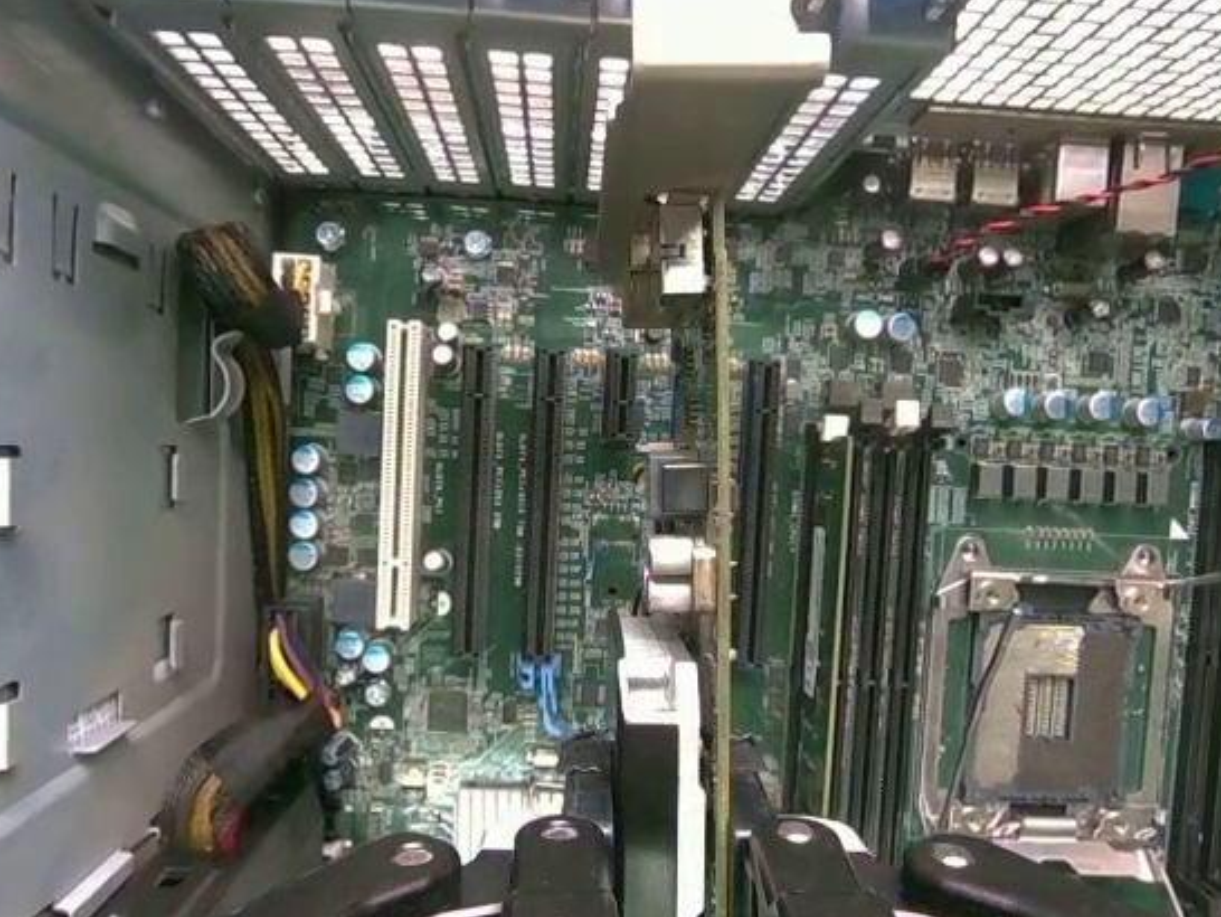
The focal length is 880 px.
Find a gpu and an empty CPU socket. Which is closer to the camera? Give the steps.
Gpu: at (658, 736), depth ≈ 12.3 cm
Empty CPU socket: at (1045, 703), depth ≈ 26.8 cm
Comparison: 12.3 < 26.8
Closer to the camera: gpu
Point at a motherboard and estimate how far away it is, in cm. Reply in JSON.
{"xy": [566, 401], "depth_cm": 25.7}
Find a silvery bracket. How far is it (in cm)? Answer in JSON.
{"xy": [710, 68], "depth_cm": 9.1}
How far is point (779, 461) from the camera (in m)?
0.26
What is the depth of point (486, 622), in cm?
25.7
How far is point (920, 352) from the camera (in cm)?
26.2
